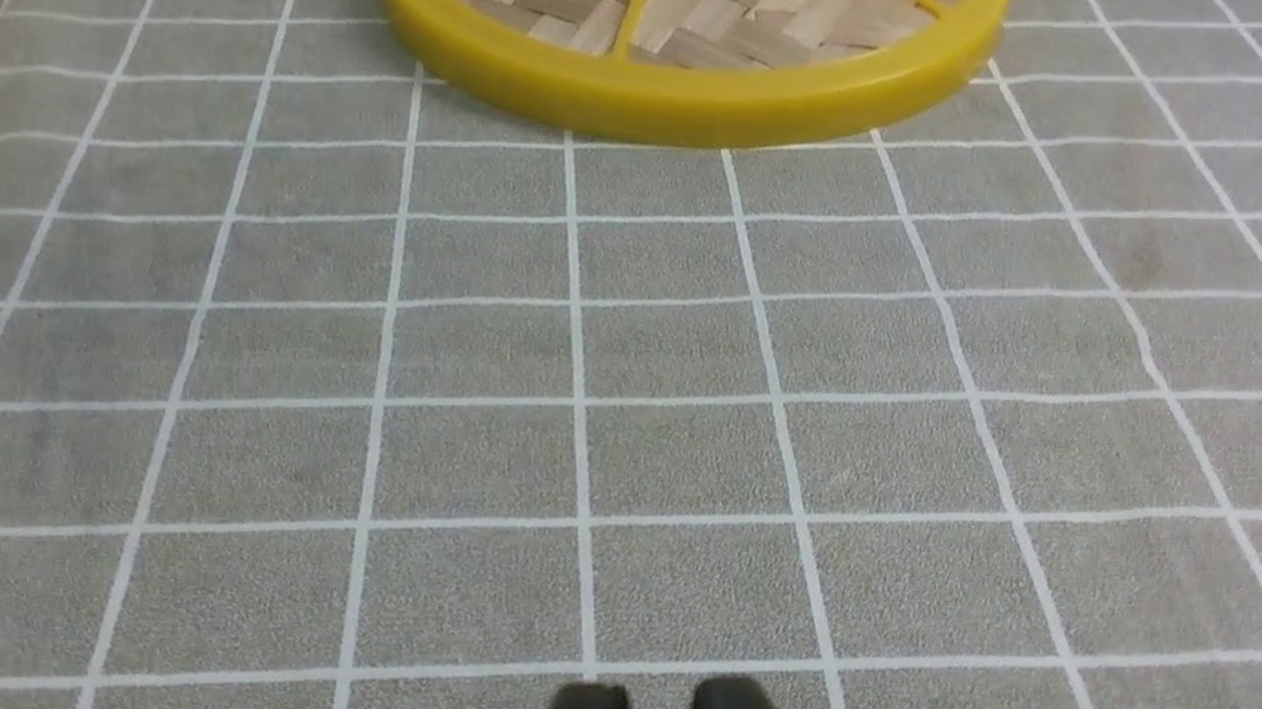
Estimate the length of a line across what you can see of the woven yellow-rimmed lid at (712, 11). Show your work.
Real span ≈ 20.8 cm
Edge pixels: (390, 11), (1003, 11)
Span in pixels = 1003 − 390 = 613 px
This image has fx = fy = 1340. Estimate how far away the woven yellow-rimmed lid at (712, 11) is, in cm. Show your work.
Distance = focal length × real span / span in pixels = 1340 × 20.8 / 613 = 45.5 cm
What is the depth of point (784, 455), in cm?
31.7
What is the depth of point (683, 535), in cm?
29.8
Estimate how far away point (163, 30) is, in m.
0.467
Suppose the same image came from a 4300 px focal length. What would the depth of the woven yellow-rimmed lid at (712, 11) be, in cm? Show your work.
Distance = focal length × real span / span in pixels = 4300 × 20.8 / 613 = 145.9 cm
